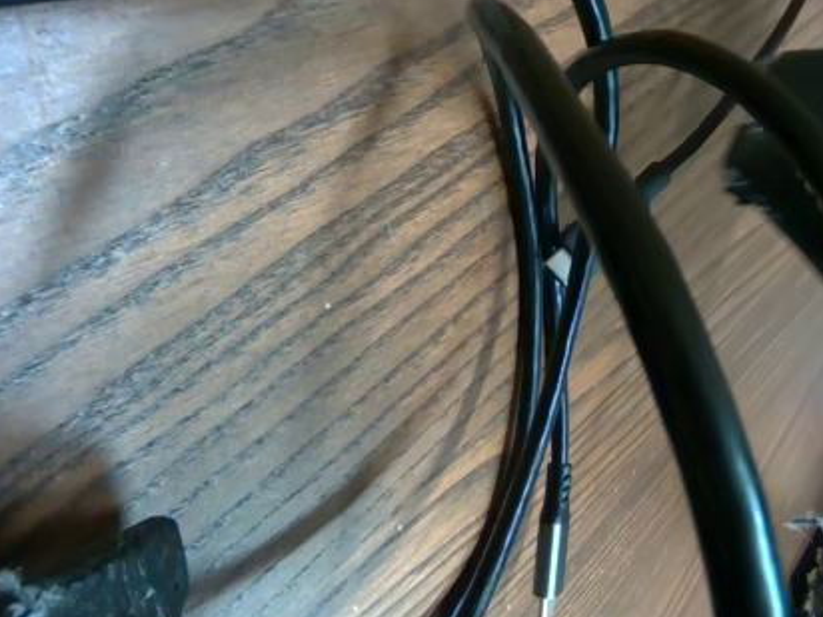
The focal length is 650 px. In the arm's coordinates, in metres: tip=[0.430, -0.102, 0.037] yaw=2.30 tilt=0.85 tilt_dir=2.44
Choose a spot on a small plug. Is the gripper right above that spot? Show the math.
Small plug: pixel (554, 518)
Going straight down, the gripper lands at: (320, 445)
Gap right in the picture: about 0.063 m
Gap up in the picture: about -0.046 m
Picture right, in the arm's axes = (cos(yaw), sin(yaw)) = (cos(2.30), sin(2.30)) = (-0.666, 0.746)
Picture up, in the arm's axes = (-sin(yaw), cos(yaw)) = (-0.746, -0.666)
Move = gap right * picture right + gap up * picture up = 0.063 * (-0.666, 0.746) + (-0.046) * (-0.746, -0.666) = (-0.008, 0.078) m
Goal = tip + move = (0.430, -0.102) + (-0.008, 0.078) = (0.422, -0.024) m
Length of the move = sqrt((-0.008)^2 + 0.078^2) = 0.078 m
Lined up (within 0.02 m)? 0.078 >= 0.02, so no
